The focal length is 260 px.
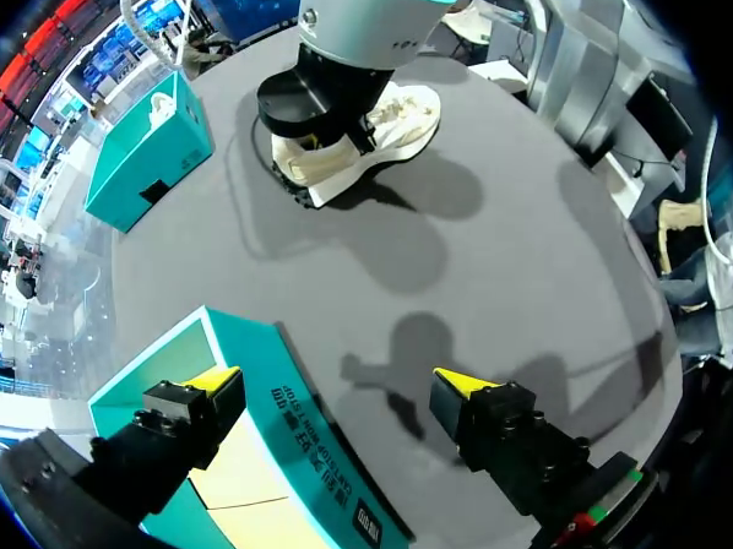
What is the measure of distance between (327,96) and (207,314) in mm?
211

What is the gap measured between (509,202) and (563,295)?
154 millimetres

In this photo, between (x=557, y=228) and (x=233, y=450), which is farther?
(x=557, y=228)

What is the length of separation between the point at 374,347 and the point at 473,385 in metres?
0.216

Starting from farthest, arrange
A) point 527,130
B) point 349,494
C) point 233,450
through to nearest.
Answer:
1. point 527,130
2. point 233,450
3. point 349,494

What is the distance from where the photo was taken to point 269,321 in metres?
0.318

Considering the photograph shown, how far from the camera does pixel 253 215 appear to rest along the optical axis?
0.369 metres

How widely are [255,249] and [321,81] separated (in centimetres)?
25.0

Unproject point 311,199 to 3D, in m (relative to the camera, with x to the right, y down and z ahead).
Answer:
(-0.075, -0.105, 0.345)

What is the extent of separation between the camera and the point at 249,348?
0.217 m

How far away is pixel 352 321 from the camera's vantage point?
0.307 m

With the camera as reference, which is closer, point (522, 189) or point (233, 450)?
point (233, 450)

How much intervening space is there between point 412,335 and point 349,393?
0.332ft

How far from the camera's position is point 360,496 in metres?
0.206

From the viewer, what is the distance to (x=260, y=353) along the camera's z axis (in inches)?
9.17

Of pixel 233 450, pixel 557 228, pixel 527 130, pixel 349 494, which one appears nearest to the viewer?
pixel 349 494

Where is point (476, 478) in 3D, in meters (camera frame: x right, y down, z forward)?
(0.144, 0.255, 0.230)

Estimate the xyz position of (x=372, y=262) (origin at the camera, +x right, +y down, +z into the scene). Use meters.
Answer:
(0.007, -0.015, 0.326)

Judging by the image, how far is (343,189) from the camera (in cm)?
35.5

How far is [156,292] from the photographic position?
1.160ft

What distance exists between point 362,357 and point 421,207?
0.685ft

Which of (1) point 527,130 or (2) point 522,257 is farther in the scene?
(1) point 527,130

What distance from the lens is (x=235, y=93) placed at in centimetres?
50.3
